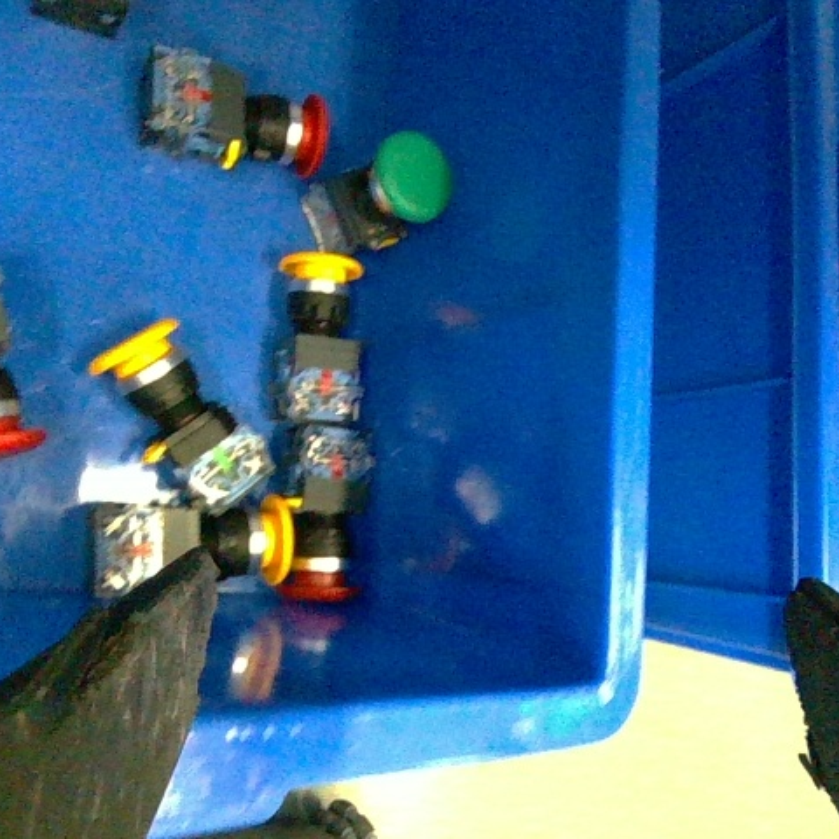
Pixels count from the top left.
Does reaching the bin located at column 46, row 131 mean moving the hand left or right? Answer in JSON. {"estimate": "left"}
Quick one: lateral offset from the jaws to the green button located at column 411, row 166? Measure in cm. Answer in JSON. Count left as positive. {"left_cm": 1.9}
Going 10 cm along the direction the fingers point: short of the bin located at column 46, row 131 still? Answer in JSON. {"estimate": true}
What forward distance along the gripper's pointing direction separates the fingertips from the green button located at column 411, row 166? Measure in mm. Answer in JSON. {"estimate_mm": 239}
